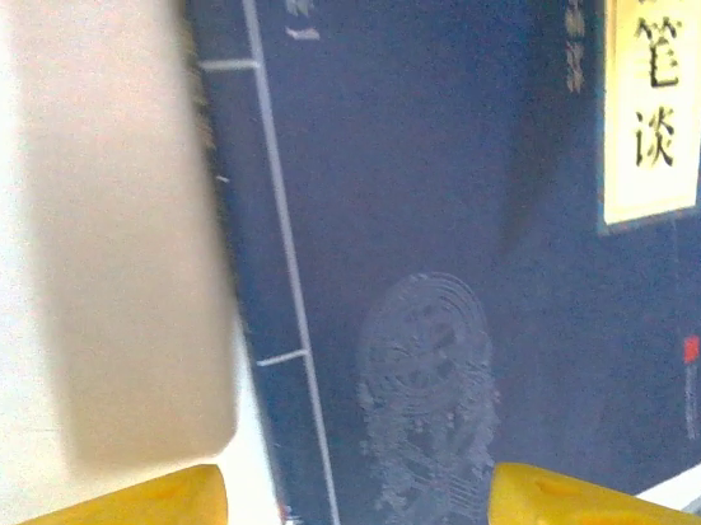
- How far is the dark blue book near (477, 193) in front of your fingers, counting only the direction they point, in m?
- ~0.033 m
- How big is the sideways gap from the hand to the dark blue book near (477, 193), and which way, in m?
- 0.025 m right
